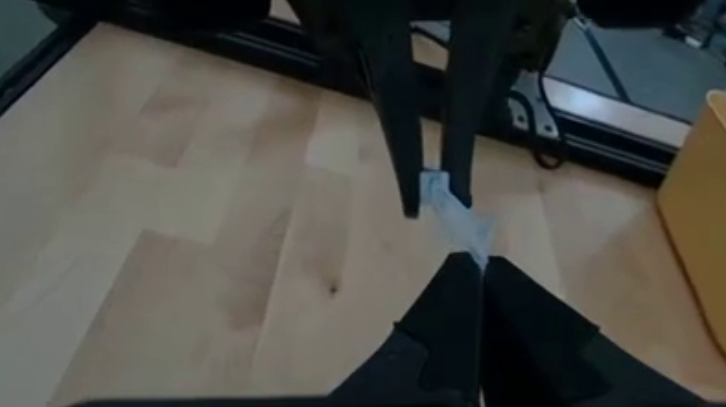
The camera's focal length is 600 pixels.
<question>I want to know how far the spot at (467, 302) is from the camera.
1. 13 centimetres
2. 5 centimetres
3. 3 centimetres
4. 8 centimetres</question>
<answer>4</answer>
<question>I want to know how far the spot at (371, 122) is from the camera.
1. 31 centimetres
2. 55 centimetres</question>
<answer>2</answer>
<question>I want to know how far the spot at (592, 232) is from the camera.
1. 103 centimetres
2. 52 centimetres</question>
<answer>2</answer>
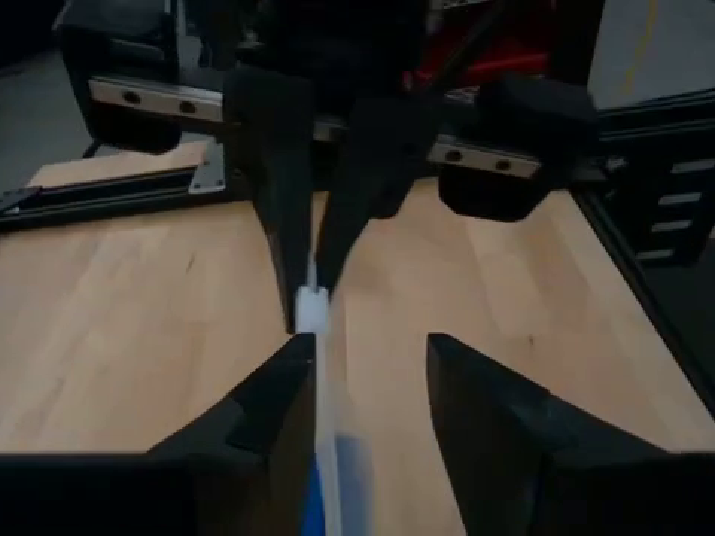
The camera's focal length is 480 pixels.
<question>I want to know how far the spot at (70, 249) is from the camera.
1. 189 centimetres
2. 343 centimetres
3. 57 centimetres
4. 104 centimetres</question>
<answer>3</answer>
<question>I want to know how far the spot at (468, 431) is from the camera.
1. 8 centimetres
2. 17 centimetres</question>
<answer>1</answer>
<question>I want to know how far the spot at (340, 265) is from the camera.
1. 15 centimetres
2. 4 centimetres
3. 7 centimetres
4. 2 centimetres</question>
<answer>1</answer>
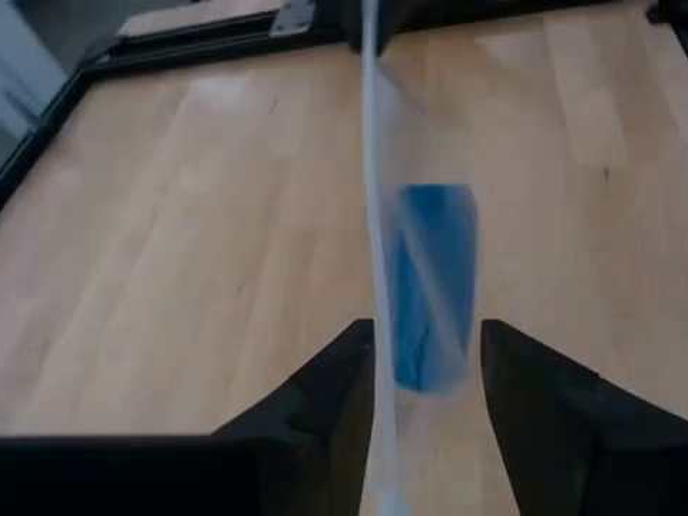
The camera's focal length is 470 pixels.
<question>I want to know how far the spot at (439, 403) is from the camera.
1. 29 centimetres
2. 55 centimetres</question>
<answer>1</answer>
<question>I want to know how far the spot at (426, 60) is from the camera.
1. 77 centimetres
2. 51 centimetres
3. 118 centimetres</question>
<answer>2</answer>
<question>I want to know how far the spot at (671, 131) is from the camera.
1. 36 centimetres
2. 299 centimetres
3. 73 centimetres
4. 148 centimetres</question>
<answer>1</answer>
